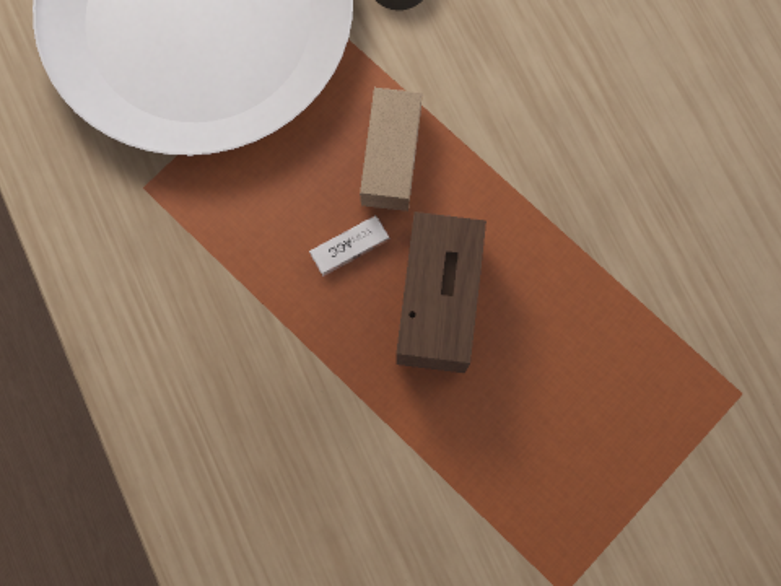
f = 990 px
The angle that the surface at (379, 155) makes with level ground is 0°.
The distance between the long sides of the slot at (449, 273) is 0.9 cm.
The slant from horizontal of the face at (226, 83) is 0°.
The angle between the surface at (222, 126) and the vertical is 67°.
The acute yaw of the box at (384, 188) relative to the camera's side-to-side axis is 83°.
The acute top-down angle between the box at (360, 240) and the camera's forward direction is 62°.
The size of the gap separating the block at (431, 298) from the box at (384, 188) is 1.7 cm.
